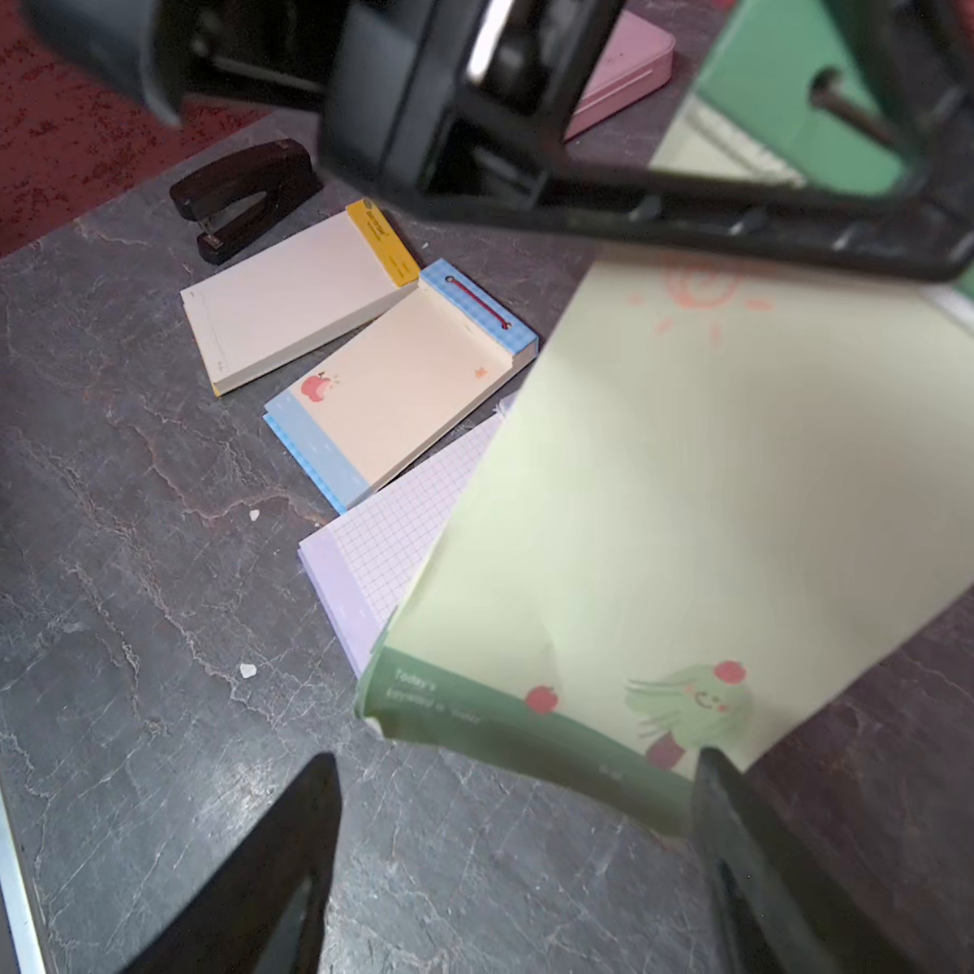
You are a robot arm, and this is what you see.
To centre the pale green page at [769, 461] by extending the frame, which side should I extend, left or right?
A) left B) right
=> B
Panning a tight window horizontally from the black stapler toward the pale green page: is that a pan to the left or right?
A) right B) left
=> A
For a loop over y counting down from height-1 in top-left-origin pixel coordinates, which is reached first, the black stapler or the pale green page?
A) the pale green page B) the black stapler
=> A
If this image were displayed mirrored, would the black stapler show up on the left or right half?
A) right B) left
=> A
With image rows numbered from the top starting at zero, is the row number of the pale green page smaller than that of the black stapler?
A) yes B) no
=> B
